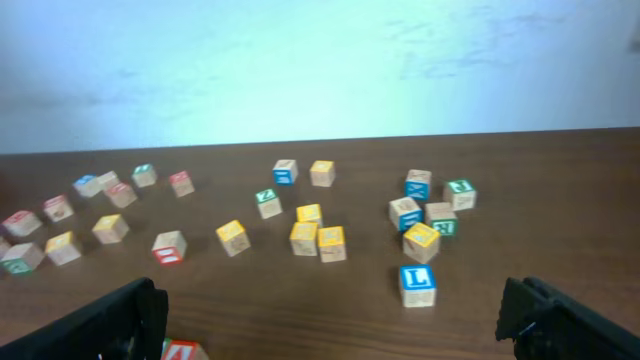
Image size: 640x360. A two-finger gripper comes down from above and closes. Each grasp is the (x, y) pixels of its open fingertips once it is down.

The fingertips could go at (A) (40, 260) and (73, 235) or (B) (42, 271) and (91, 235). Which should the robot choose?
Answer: B

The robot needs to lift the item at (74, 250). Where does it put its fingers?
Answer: [[48, 260], [87, 244]]

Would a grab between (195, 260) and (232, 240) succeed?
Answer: No

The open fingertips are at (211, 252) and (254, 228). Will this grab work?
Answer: Yes

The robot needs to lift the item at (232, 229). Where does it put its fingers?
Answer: [[217, 252], [251, 233]]

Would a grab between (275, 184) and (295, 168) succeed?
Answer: Yes

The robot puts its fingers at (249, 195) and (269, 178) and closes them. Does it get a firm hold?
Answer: No

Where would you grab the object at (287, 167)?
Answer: [[270, 185], [305, 171]]

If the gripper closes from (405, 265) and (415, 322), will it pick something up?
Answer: Yes

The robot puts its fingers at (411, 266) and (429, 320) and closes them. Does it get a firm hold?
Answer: Yes

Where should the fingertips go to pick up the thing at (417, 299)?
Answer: [[390, 293], [441, 289]]

